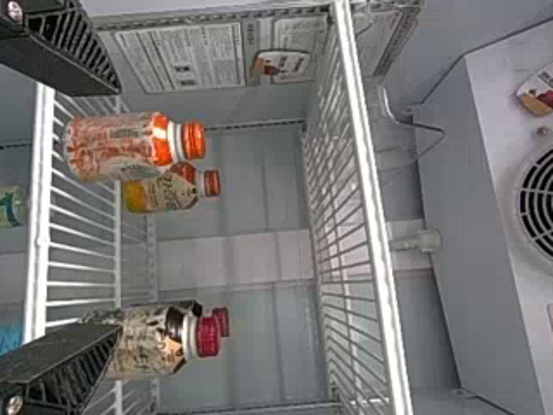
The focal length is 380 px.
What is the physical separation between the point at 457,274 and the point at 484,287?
6.4 cm

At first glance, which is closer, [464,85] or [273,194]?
[464,85]

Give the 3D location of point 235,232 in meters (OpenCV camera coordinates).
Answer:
(-0.072, 0.044, 0.656)

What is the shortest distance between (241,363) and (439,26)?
1.815ft

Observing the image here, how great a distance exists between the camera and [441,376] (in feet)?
2.014

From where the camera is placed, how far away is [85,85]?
0.500 ft

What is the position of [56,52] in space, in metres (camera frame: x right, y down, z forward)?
(-0.076, -0.054, 0.125)

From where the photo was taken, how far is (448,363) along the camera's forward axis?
61.7cm

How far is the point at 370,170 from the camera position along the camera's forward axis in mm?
319

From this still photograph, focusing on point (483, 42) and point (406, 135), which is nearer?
point (406, 135)

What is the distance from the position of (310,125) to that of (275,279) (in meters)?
0.258

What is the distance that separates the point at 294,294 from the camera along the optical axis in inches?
24.88

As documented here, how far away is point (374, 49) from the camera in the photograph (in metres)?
0.482

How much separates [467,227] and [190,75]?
17.00 inches

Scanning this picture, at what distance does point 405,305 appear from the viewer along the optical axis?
0.636 m

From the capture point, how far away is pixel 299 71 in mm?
505

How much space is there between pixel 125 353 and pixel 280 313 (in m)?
0.331

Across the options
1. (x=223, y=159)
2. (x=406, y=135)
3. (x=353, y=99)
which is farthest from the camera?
(x=223, y=159)

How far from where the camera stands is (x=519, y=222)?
0.440m

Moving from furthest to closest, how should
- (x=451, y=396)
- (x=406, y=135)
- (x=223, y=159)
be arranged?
(x=223, y=159) > (x=451, y=396) > (x=406, y=135)

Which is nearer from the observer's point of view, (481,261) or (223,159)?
(481,261)

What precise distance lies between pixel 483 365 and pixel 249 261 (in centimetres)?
36.8

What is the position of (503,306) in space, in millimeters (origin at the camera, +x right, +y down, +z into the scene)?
(277, 122, 470)
